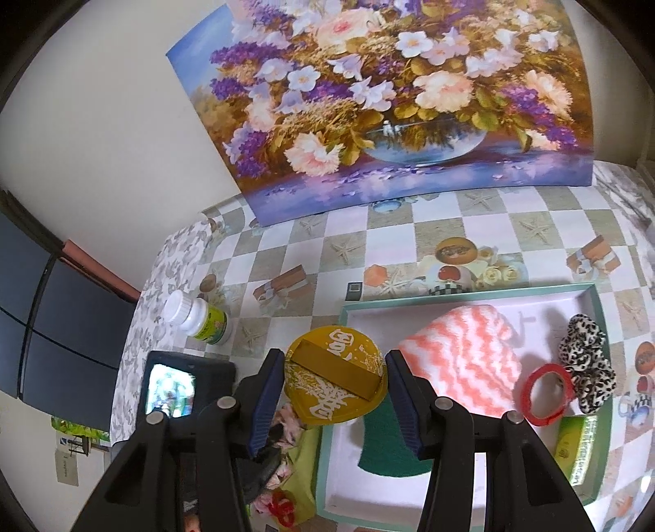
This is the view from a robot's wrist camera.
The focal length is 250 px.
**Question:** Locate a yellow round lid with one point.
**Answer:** 335,380

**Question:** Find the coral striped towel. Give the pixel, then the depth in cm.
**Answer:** 462,363, 16 cm

